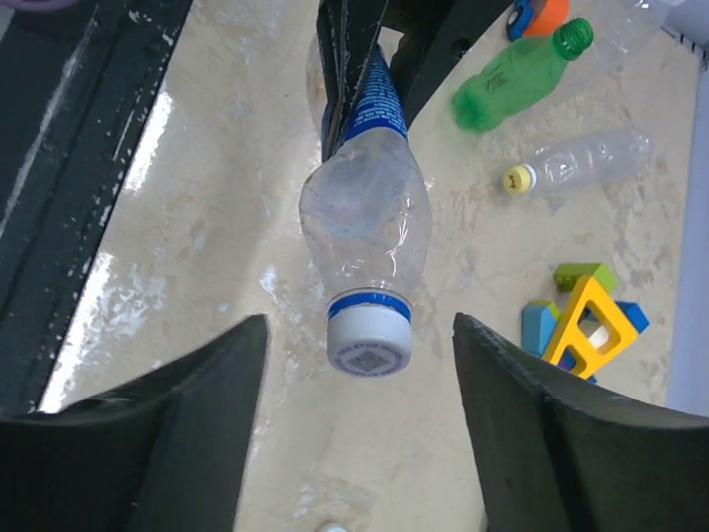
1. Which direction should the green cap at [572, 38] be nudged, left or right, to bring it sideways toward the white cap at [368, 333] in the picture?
left
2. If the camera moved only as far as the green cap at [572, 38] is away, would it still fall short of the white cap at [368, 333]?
no
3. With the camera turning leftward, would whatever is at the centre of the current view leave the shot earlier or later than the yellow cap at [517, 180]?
later
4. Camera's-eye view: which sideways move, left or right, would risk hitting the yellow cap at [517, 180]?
right
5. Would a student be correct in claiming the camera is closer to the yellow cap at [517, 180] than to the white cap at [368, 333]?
no
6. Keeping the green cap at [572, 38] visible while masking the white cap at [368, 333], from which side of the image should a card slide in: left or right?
left
